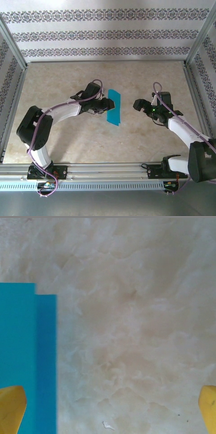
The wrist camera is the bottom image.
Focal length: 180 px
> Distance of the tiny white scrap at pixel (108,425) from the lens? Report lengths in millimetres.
203
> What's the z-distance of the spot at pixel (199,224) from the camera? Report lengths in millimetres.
160
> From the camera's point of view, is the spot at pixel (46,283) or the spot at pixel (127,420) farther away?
spot at pixel (46,283)
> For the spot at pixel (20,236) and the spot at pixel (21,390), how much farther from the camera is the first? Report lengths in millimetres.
292
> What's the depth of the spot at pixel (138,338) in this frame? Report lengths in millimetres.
189
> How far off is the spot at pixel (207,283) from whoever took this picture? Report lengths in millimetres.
152
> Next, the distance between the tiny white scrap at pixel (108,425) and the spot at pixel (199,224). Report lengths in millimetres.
228
